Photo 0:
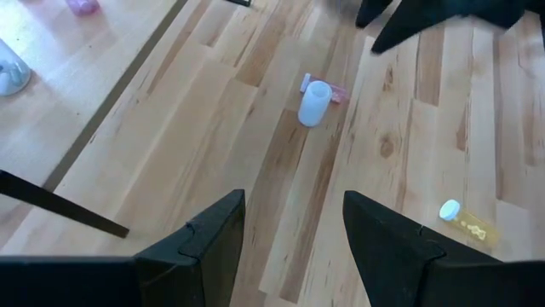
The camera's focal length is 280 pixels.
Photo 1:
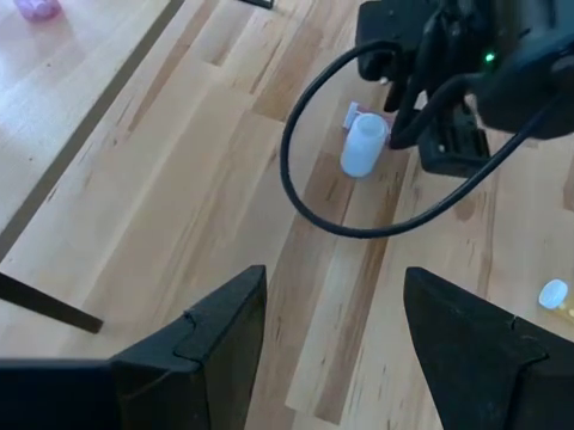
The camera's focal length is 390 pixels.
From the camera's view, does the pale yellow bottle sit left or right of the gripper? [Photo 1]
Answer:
right
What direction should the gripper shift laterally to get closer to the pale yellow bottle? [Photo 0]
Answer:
right
